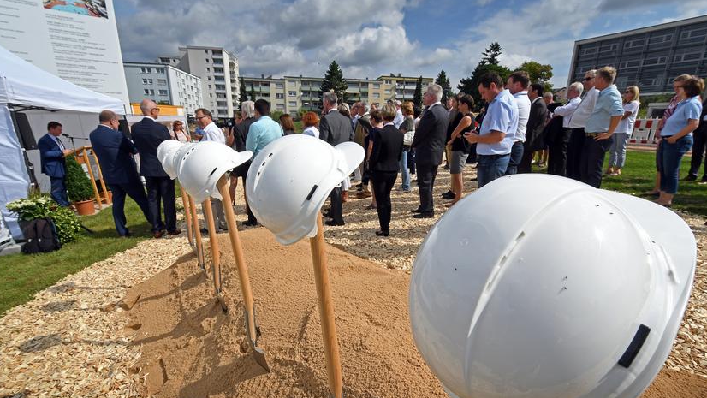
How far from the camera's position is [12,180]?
22.1 ft

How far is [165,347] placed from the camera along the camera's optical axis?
313cm

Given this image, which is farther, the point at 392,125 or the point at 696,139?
the point at 696,139

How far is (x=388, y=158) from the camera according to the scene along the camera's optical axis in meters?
5.19

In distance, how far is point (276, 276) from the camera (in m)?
3.71

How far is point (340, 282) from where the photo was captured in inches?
139

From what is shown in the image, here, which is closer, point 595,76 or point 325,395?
point 325,395

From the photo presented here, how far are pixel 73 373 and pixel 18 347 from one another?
3.12ft

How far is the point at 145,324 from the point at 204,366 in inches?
58.2

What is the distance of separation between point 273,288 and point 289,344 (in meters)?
0.98

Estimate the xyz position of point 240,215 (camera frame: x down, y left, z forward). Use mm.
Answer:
(393, 2722, 7483)

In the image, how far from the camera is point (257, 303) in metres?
3.22

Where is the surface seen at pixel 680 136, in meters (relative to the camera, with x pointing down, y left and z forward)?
(-1.07, -5.59, 5.22)

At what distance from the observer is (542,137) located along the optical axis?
22.3 ft

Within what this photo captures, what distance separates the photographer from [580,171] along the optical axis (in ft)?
17.5

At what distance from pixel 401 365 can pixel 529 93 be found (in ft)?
24.5

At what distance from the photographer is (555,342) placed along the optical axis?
25.4 inches

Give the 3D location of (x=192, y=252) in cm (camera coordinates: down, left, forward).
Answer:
(93, 283, 548)

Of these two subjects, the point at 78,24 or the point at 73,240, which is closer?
the point at 73,240

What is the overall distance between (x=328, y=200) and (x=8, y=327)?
5009 mm

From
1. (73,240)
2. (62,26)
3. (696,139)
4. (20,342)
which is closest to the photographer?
(20,342)

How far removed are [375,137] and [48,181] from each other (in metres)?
10.9

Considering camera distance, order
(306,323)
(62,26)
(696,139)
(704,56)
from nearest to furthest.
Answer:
(306,323) < (696,139) < (62,26) < (704,56)
